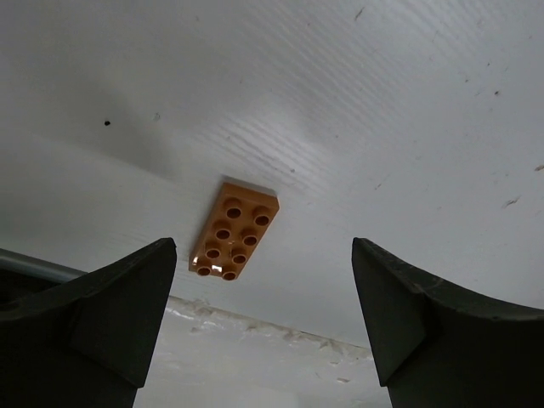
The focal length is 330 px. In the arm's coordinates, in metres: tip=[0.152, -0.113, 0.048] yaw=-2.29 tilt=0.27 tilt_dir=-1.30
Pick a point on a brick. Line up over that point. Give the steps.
Brick: at (235, 229)
Spot straight below the gripper: (254, 202)
Error right in the image ≈ -0.011 m
Error up in the image ≈ -0.018 m
Image right, in the arm's axes = (cos(yaw), sin(yaw)) = (cos(-2.29), sin(-2.29)) = (-0.659, -0.752)
Image up, in the arm's axes = (-sin(yaw), cos(yaw)) = (0.752, -0.659)
Move = error right * image right + error up * image up = -0.011 * (-0.659, -0.752) + (-0.018) * (0.752, -0.659) = (-0.006, 0.020) m
New position = tip + move = (0.152, -0.113) + (-0.006, 0.020) = (0.146, -0.093) m
Distance to move = sqrt((-0.006)^2 + 0.020^2) = 0.021 m
Lined up before the move (within 0.02 m)? 0.021 >= 0.02, so no
